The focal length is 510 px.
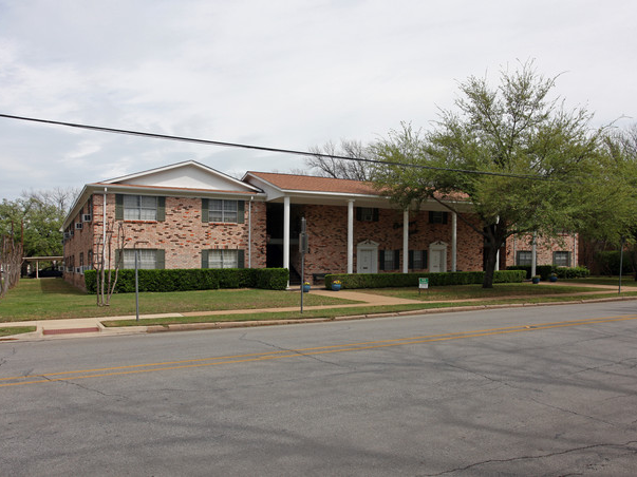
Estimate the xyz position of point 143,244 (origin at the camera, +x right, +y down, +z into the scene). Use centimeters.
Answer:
(-872, 29, 2531)

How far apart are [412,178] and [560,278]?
63.3 feet

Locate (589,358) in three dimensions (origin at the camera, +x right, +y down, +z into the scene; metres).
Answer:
(4.65, 2.06, 8.83)

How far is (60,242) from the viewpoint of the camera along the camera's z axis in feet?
215

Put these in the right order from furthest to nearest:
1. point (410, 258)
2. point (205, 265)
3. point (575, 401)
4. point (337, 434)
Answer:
point (410, 258), point (205, 265), point (575, 401), point (337, 434)

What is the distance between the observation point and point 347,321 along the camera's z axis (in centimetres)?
1513

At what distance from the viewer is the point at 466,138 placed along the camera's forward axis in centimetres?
2472

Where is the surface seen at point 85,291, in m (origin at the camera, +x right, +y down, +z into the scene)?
(-11.65, 2.66, 25.36)

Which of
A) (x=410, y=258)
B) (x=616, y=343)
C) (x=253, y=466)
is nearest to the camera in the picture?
(x=253, y=466)

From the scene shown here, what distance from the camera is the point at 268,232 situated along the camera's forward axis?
3312cm

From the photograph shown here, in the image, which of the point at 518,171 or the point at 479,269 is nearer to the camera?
the point at 518,171

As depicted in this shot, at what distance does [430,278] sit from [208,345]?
21.2 metres

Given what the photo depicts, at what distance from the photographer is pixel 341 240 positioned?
30834 mm

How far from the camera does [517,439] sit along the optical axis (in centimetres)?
494

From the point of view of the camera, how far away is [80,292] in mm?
25606

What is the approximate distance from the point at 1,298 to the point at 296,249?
52.2 ft

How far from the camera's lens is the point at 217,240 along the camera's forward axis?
27102 mm

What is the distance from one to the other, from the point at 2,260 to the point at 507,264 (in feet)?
105

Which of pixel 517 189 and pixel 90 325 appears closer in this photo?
pixel 90 325

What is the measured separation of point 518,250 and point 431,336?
29.4 m

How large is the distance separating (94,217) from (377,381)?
816 inches

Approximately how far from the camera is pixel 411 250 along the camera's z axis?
33.0 m
